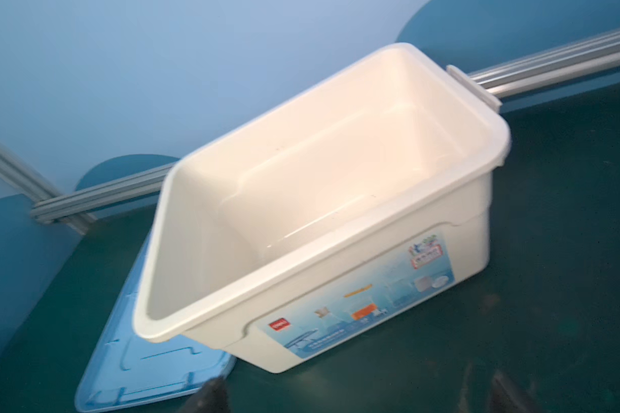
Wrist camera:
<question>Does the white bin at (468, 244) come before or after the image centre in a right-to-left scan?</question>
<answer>Before</answer>
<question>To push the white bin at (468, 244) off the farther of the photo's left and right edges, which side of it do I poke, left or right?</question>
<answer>Right</answer>
